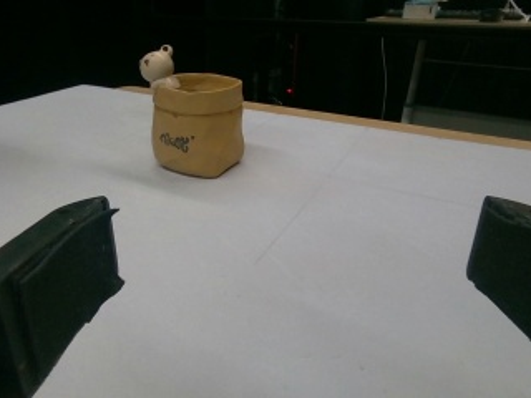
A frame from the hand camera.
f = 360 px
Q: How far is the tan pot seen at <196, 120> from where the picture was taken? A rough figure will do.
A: Roughly 12 inches.
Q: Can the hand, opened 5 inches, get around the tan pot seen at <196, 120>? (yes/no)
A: Yes.
